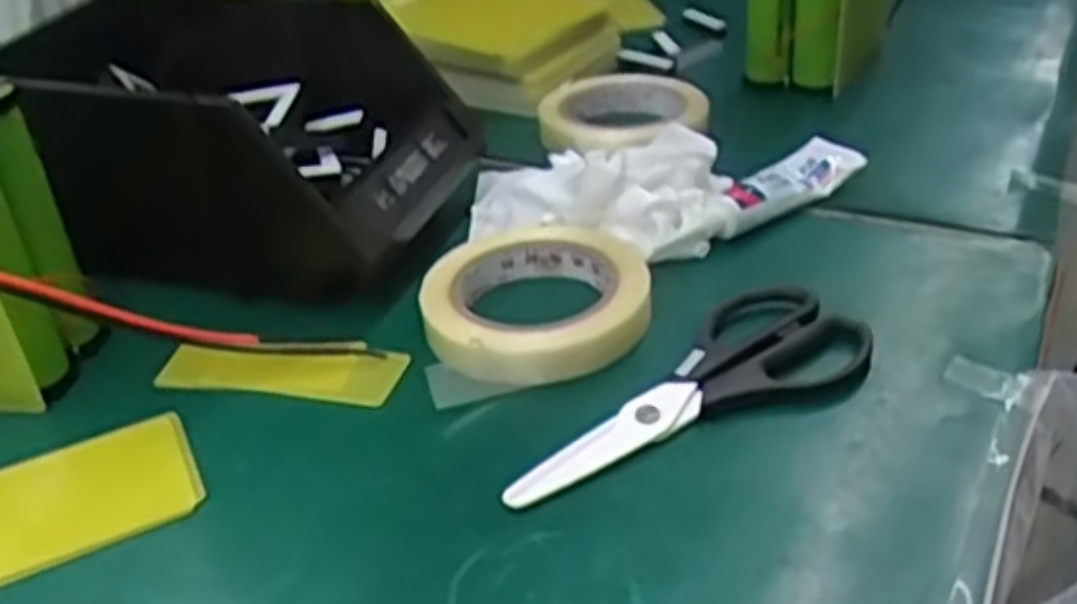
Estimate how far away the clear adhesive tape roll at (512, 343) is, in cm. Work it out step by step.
Opposite edges: (418, 305), (651, 305)
Actual size parallel to the image plane: about 11.8 cm
Size in the image = 651 - 418 = 233 px
Focal length: about 1080 px
Distance = focal length * actual size / size in the image = 1080 * 11.8 / 233 = 54.7 cm
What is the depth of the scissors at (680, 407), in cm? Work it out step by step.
Opposite edges: (500, 495), (873, 346)
Actual size parallel to the image plane: about 18.1 cm
Size in the image = sqrt((873 - 500)^2 + (495 - 346)^2) = 402 px
Distance = focal length * actual size / size in the image = 1080 * 18.1 / 402 = 48.6 cm
